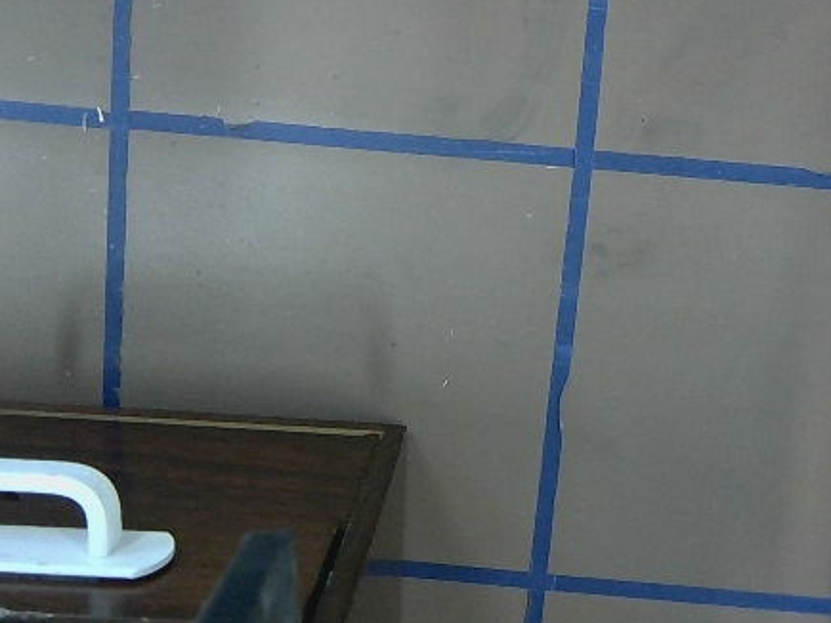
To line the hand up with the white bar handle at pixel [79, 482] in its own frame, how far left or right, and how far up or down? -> 17.8 cm left / 6.5 cm down
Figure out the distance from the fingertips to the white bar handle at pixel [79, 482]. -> 26.5 cm
